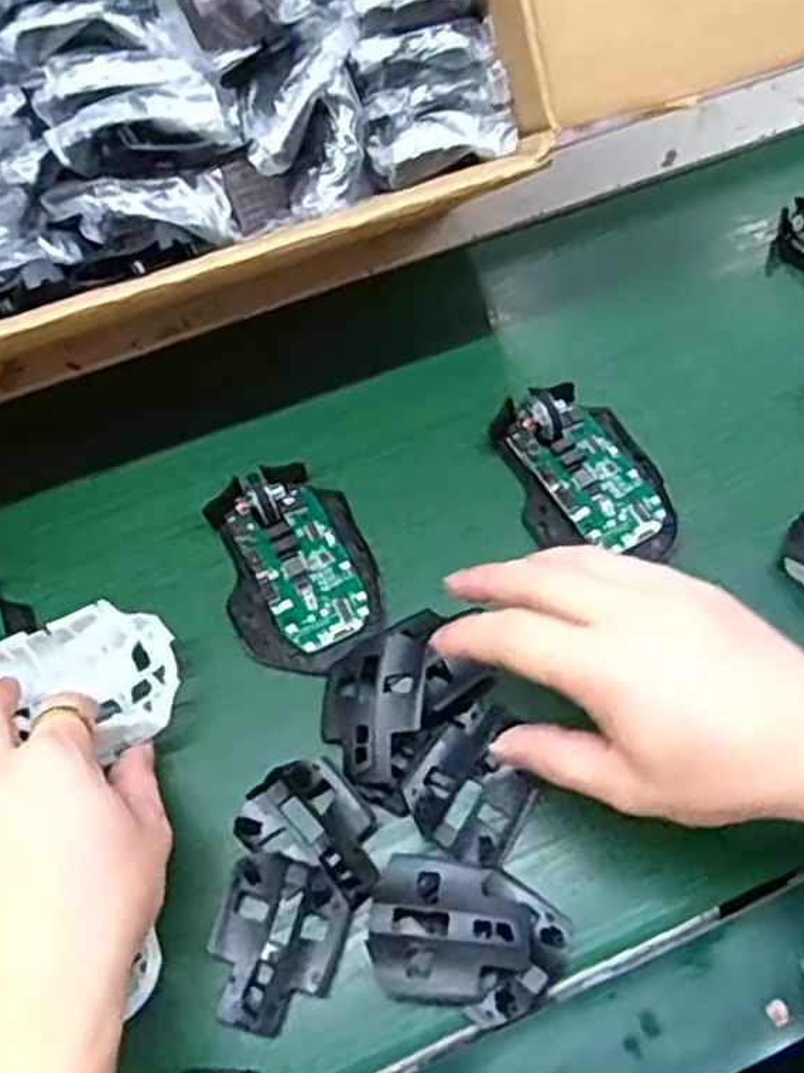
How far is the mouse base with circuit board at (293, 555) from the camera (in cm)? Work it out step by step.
Opposite edges: (272, 466), (324, 676)
True span ≈ 10.8 cm
Apparent span = √((324 − 272)² + (676 − 466)²) = 216 px
Focal length ≈ 930 px
Depth = focal length × true span ÷ apparent span = 930 × 10.8 ÷ 216 = 46.5 cm
